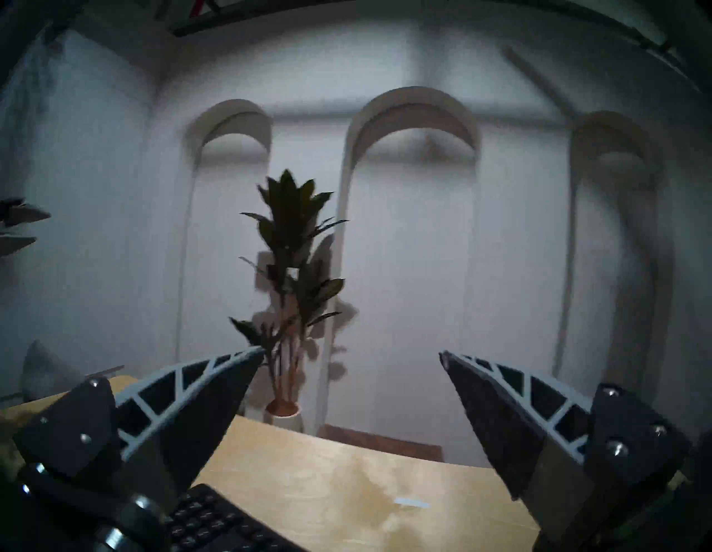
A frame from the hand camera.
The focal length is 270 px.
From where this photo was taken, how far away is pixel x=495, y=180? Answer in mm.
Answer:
1459 mm
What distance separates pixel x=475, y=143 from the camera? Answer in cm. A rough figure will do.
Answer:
158 cm
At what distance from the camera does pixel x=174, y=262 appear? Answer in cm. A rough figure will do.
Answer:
199 cm
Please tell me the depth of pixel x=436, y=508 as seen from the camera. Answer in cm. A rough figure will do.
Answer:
31 cm
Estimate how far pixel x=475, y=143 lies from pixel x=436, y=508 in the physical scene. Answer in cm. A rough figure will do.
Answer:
182 cm
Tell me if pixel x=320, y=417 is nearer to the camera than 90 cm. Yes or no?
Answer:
No
